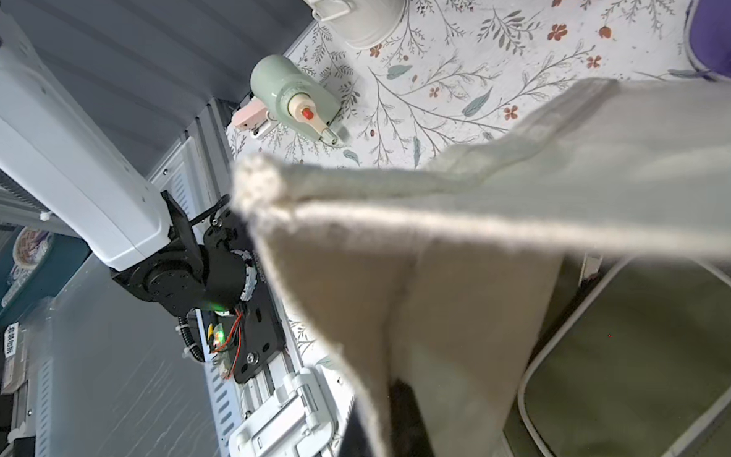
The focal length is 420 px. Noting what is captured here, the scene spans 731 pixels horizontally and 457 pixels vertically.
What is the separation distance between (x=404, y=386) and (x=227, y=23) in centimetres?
59.7

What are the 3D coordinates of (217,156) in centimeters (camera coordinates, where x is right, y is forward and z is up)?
(-21.3, 61.3, 10.1)

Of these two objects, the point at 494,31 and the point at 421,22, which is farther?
the point at 421,22

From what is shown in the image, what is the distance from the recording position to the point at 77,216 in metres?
0.326

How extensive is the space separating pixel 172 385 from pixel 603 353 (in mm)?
481

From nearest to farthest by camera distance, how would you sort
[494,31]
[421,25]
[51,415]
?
[494,31]
[421,25]
[51,415]

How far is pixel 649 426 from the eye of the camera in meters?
0.242

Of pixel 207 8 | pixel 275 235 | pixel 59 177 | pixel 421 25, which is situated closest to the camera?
pixel 275 235

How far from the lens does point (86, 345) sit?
0.685 m

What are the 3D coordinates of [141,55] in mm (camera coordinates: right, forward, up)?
(-302, 563, 220)

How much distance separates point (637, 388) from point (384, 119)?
314 millimetres

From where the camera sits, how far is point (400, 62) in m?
0.451

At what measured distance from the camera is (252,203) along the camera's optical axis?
68 millimetres

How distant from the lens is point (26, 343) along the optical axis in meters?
0.804

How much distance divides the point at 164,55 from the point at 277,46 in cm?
15.5

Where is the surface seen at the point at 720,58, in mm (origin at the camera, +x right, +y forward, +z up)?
(242, 256, 107)

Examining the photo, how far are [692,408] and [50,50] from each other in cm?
70.1

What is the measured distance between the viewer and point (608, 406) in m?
0.254

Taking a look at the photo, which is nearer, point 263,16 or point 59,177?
point 59,177

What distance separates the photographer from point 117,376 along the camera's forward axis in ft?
2.018

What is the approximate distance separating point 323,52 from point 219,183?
22.3cm

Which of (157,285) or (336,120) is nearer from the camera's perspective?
(157,285)

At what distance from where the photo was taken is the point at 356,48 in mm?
494
